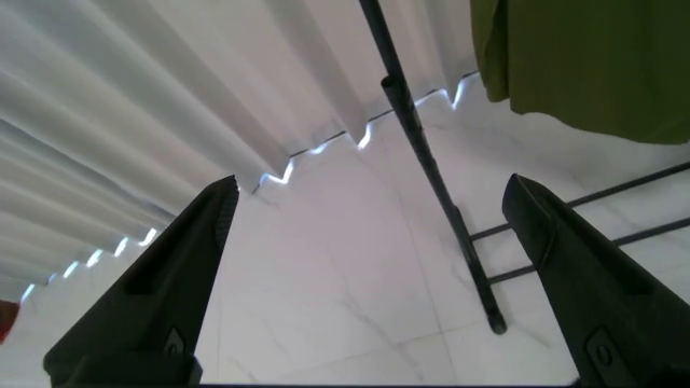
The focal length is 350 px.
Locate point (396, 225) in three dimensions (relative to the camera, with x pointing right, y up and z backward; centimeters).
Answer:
(19.0, -10.8, -124.0)

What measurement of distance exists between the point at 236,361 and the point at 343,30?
121.8cm

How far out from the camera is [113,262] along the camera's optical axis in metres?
1.79

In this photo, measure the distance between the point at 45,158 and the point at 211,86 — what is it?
0.64 m

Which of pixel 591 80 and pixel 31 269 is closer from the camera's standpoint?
pixel 591 80

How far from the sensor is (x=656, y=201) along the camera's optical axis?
936mm

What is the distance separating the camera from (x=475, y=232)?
1107mm

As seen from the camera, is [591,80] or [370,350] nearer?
[591,80]

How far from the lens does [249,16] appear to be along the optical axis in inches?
42.36

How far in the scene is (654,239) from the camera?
35.43 inches

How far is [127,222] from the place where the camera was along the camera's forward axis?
5.311 feet

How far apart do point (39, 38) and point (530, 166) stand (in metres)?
1.52

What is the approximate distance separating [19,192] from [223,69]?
968 mm

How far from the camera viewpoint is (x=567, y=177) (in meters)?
1.07

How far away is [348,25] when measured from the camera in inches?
45.94

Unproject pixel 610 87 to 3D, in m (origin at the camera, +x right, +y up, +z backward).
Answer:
(0.420, 0.169, -0.541)

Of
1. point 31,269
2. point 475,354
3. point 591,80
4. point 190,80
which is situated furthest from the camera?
point 31,269

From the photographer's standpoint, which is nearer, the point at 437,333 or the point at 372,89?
the point at 437,333

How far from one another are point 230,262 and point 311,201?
43.1 cm

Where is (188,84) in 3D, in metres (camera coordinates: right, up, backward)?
(-0.522, 0.375, -1.178)

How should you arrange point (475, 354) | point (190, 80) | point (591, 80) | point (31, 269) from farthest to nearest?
point (31, 269), point (190, 80), point (475, 354), point (591, 80)

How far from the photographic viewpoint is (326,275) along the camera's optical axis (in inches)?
49.62

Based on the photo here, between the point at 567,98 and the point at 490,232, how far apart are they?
547 millimetres
